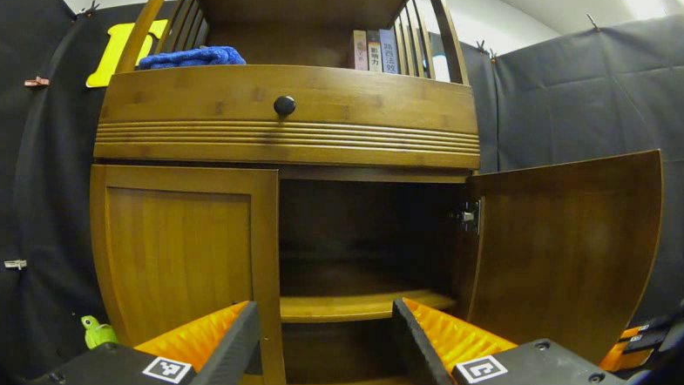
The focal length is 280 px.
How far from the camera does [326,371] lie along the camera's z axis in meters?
0.510

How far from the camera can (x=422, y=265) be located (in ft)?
1.666

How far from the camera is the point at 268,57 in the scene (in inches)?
28.31

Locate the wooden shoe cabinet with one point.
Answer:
(292, 133)

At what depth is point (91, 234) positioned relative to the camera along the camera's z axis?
0.275 meters

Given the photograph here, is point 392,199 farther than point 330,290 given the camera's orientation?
Yes

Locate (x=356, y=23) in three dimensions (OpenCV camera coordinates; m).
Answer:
(0.055, -0.594, 0.723)

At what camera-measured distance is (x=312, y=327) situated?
716 mm

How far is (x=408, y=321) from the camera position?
124 millimetres

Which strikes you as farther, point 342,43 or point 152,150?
point 342,43

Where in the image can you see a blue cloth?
(192, 57)

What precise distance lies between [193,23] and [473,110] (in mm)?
734

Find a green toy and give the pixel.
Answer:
[98,332]

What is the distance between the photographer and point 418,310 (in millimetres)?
136

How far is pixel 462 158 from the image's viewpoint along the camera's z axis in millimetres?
365

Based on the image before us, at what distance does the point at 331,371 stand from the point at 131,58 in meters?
0.814

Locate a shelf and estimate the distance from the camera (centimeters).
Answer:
[366, 306], 35.5 centimeters

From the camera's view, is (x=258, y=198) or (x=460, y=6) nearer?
(x=258, y=198)

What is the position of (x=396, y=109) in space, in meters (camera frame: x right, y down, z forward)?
(0.074, -0.125, 0.351)

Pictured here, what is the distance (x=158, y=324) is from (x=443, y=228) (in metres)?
0.483

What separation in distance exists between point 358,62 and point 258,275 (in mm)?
575
